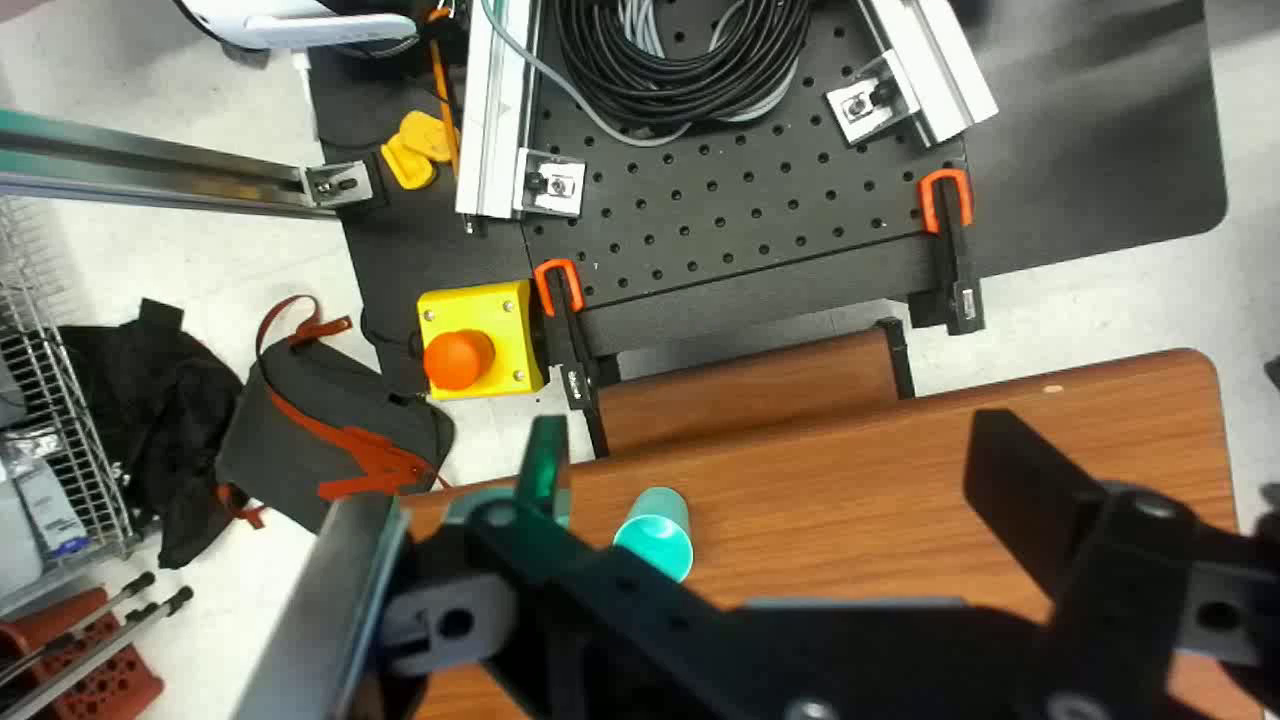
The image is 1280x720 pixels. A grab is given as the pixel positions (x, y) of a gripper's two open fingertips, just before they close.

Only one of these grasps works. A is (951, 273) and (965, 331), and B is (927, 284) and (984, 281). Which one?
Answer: B

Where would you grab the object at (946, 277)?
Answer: [[920, 258], [978, 245]]

